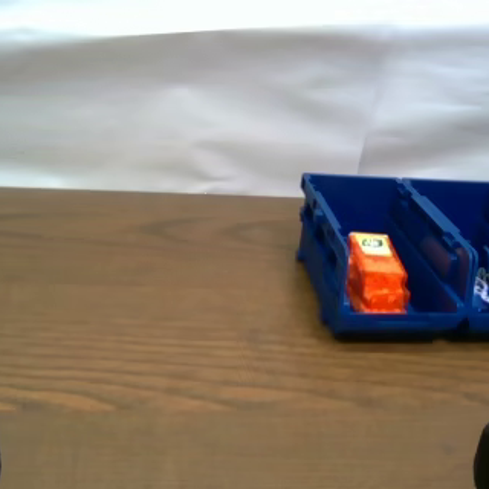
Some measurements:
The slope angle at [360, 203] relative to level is 88 deg.
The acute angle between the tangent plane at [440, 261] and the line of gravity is 2 deg.
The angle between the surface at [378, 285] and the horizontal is 62 deg.
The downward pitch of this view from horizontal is 29 deg.
